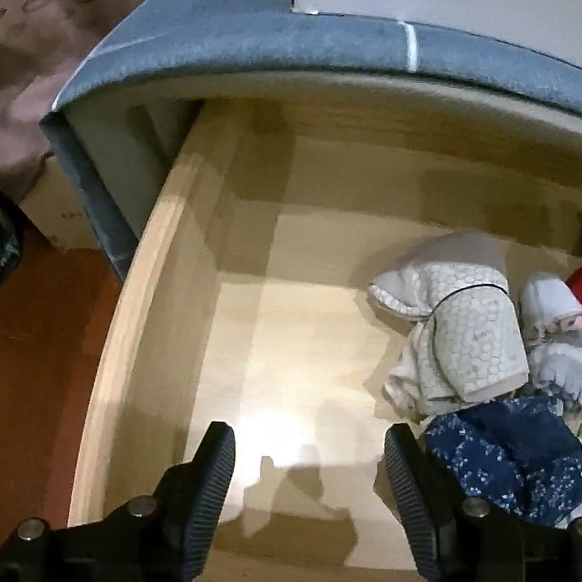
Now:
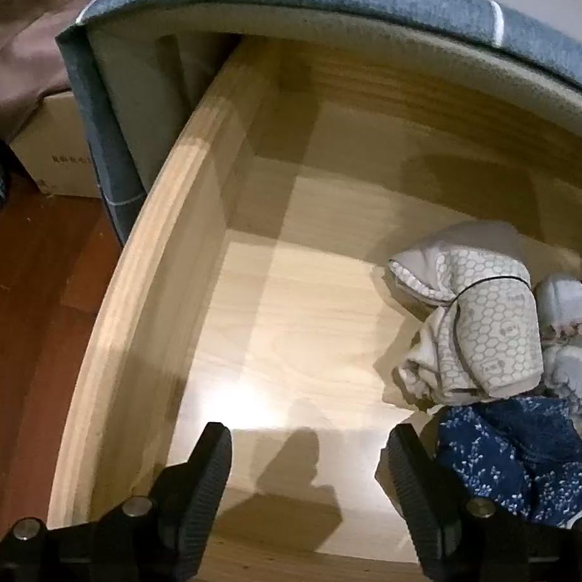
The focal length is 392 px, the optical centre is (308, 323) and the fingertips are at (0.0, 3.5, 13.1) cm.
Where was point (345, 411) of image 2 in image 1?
[341, 429]
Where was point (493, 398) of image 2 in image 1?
[472, 403]
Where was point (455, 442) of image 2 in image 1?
[439, 449]
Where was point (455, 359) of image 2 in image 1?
[433, 369]
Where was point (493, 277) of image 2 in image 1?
[465, 287]
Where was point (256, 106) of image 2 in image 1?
[230, 154]
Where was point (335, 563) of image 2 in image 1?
[337, 571]
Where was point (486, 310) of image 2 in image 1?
[459, 319]
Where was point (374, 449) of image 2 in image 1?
[371, 462]
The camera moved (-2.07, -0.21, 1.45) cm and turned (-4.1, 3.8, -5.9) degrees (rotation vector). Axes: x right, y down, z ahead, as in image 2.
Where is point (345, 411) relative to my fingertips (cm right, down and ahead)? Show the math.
Match in image 1: (341, 429)
Lens distortion: small
With the camera's turn undone = (341, 429) rotated by (4.1, -3.8, 5.9) degrees = (305, 401)
Parallax in x = 305 - 345 = -40 px
Pixels from centre = 305 - 308 = -3 px
Depth = (focal length · move right - pixels from centre · move ahead) / parallax = (392 · (-2.07) - (-3) · 1.45) / (-40) = (-811.44 - (-4.35)) / (-40) = -807.09 / (-40) = 20.2 cm
Right of the camera = (x - centre x) · depth / focal length = (345 - 308) · 20.2 / 392 = 1.9 cm
Down from the camera = (y - centre y) · depth / focal length = (411 - 323) · 20.2 / 392 = 4.5 cm
From the fingertips = (right, down, depth) - fingertips = (1.9, 4.5, 20.2) - (0.0, 3.5, 13.1) = (1.9, 1.0, 7.1) cm
Is that point where the fingertips would close? no
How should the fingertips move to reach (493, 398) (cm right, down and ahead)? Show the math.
Match in image 1: (472, 403)
Lens distortion: too large to triangulate
Estimated depth ≈ 15.1 cm
Right of the camera ≈ 7.8 cm
Down from the camera ≈ 3.1 cm
From the fingertips = (right, down, depth) - fingertips = (7.8, 3.1, 15.1) - (0.0, 3.5, 13.1) = (7.8, -0.4, 2.0) cm
Is that point where the fingertips would close? no
